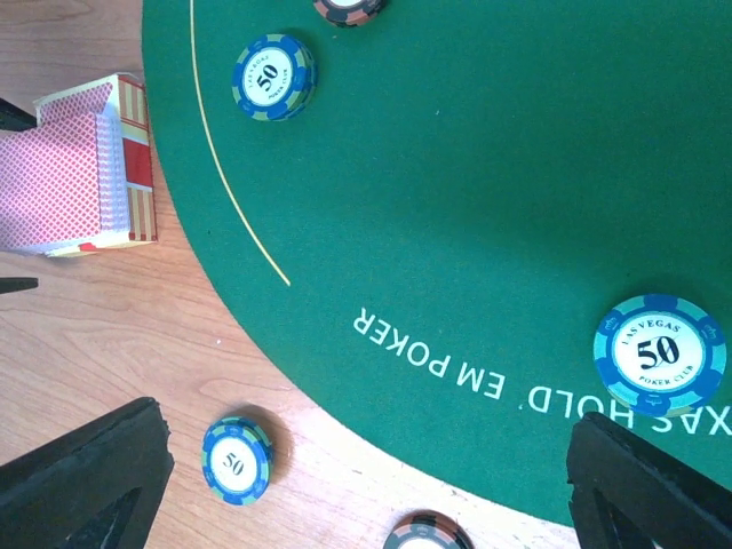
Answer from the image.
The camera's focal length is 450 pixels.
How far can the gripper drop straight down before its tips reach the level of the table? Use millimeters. 106
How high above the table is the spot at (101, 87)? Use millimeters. 20
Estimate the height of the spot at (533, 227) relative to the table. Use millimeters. 0
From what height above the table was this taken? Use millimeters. 196
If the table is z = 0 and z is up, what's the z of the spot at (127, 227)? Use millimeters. 19
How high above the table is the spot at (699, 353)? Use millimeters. 17
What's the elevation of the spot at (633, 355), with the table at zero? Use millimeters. 17
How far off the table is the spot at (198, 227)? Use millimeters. 0
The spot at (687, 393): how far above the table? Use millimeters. 16
